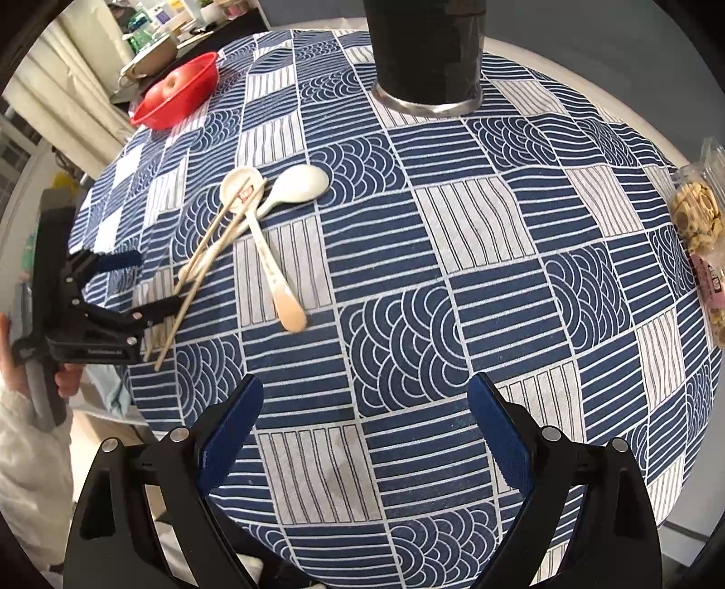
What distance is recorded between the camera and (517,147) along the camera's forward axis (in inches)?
7.57

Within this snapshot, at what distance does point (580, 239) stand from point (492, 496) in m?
0.20

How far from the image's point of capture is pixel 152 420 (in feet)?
0.60

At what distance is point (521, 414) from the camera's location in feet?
0.26

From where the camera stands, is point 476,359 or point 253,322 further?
point 253,322

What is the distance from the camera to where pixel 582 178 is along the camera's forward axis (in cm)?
17.4

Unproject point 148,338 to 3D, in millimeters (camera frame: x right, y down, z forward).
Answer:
(-202, 35, 206)

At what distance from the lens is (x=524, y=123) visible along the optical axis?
19.8 cm

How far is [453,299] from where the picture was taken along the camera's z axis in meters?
0.17

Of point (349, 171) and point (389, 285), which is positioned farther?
point (349, 171)

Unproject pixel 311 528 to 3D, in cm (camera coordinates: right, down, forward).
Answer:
(-3.5, 15.8, 14.4)

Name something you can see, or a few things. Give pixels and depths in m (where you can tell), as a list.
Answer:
- clear snack packet (701, 234)
- spoons (289, 190): 0.201 m
- chopsticks (217, 251): 0.208 m
- black utensil holder (425, 50)

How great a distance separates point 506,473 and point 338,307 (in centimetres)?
13.9

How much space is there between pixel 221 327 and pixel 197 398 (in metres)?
0.06

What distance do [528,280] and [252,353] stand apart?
7.75 inches

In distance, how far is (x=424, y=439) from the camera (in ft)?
0.50

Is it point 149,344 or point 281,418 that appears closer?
point 281,418

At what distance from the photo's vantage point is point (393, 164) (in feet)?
0.67
